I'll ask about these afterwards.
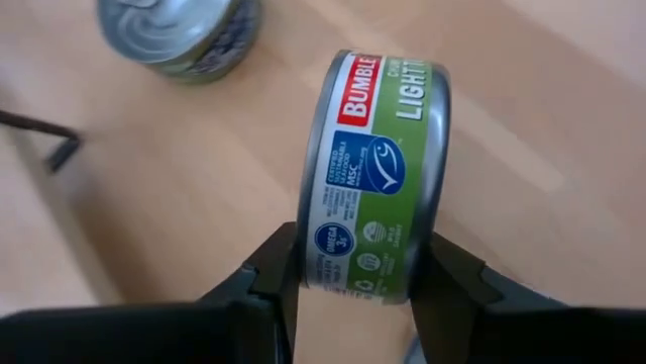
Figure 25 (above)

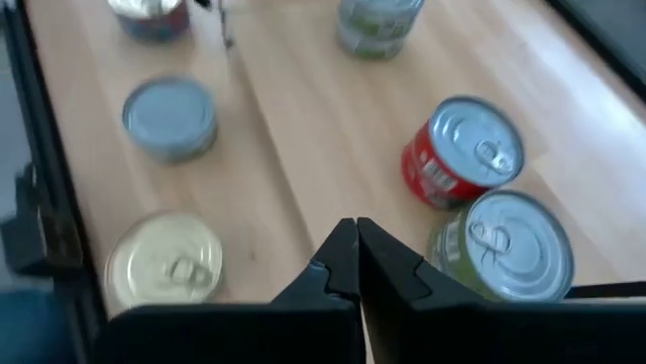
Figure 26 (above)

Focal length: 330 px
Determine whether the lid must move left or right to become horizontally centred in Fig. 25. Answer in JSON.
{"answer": "right"}
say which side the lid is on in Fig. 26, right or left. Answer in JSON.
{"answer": "right"}
